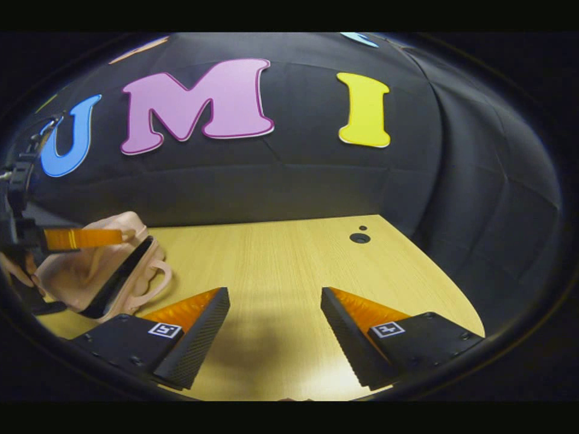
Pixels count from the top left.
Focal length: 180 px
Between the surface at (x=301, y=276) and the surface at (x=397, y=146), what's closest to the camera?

the surface at (x=301, y=276)

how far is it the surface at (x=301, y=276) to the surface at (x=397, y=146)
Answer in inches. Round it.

roughly 20 inches

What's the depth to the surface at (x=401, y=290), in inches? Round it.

roughly 11 inches

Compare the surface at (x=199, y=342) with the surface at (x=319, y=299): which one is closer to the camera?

the surface at (x=199, y=342)

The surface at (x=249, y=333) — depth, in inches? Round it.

roughly 8 inches

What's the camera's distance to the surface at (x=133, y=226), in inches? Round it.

roughly 11 inches

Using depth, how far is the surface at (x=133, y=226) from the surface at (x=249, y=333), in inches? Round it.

roughly 13 inches

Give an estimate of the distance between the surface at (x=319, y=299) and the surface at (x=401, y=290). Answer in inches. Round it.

roughly 7 inches

